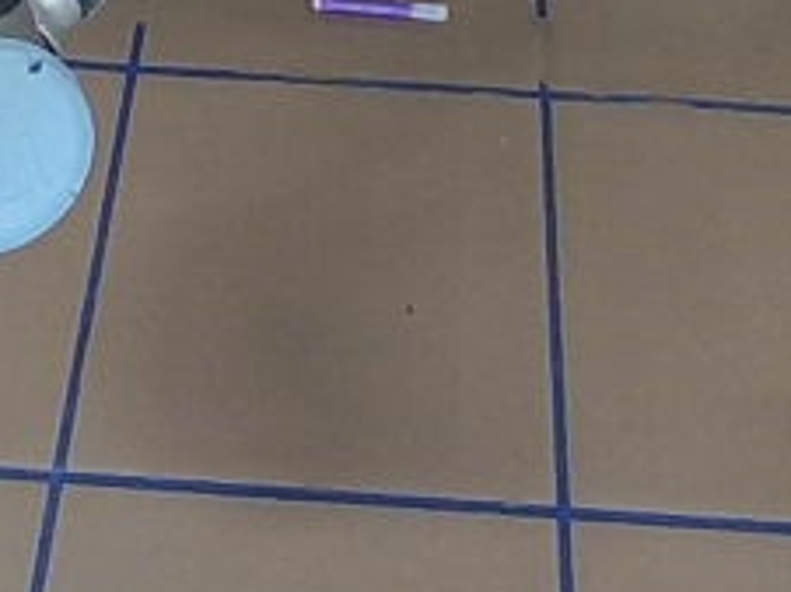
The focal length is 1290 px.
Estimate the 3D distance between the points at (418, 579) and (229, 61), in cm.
51.8
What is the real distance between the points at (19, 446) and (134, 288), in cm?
16.4
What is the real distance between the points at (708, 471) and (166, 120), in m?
0.565
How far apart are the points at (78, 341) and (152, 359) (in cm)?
6.4
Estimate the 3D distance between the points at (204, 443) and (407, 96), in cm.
38.7
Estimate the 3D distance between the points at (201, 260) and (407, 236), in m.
0.184
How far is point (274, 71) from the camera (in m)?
1.253
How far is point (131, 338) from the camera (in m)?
1.093
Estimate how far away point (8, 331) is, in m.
1.097
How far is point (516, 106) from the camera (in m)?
1.229
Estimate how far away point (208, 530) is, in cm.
100.0
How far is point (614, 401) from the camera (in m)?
1.060
